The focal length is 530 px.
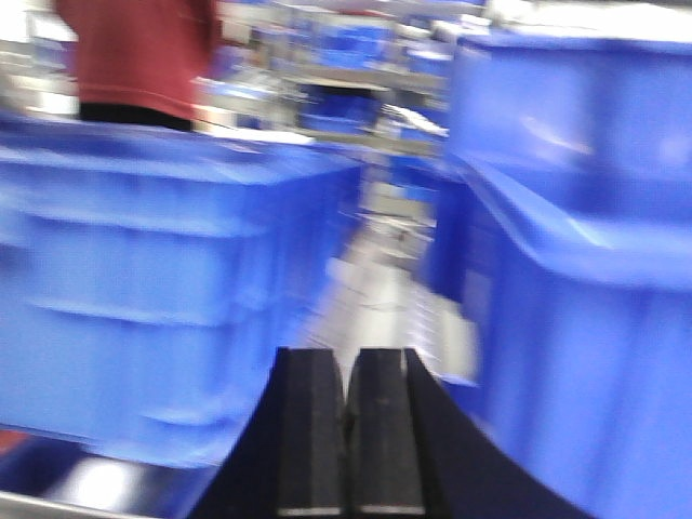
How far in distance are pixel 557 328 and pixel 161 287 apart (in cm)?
18.0

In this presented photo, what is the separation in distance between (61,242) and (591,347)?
0.239 metres

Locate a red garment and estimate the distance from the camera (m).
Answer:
[142, 49], 1.223 m

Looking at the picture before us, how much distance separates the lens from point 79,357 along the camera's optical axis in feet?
0.918

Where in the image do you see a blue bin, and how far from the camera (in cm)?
(152, 293), 26.8 cm

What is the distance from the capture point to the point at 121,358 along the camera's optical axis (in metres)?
0.278

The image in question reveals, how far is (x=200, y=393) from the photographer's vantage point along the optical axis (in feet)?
0.929

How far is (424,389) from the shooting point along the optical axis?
0.331ft

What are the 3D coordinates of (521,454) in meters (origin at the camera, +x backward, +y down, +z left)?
(-0.237, 0.091, -0.075)

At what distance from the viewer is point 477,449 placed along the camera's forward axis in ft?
0.278

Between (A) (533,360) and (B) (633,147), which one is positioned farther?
(B) (633,147)

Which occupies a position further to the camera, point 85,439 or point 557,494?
point 85,439

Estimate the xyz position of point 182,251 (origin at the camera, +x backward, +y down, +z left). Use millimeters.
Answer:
(-263, 4, 78)

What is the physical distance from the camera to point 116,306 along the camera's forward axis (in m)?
0.271

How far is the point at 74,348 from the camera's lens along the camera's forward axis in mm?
279

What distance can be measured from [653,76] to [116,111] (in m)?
1.078

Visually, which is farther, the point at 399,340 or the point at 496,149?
the point at 496,149

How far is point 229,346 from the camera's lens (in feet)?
0.994

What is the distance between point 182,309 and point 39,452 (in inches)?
4.58
